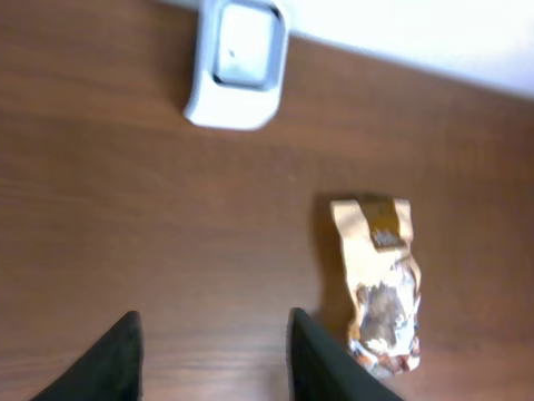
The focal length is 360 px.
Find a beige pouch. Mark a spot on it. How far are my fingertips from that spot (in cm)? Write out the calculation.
Where the fingertips would meet: pixel (214, 329), depth ≈ 9.5 cm
Beige pouch: pixel (374, 223), depth ≈ 46.8 cm
Forward = object depth - fingertip depth = 46.8 - 9.5 = 37.3 cm
Right of the fingertips ≈ 20.4 cm
Down from the fingertips ≈ -0.5 cm
Distance = sqrt(forward^2 + right^2 + down^2) = sqrt(37.3^2 + 20.4^2 + (-0.5)^2) = 42.5 cm
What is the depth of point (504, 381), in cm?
57.4
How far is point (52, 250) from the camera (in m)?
0.361
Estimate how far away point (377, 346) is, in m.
0.454
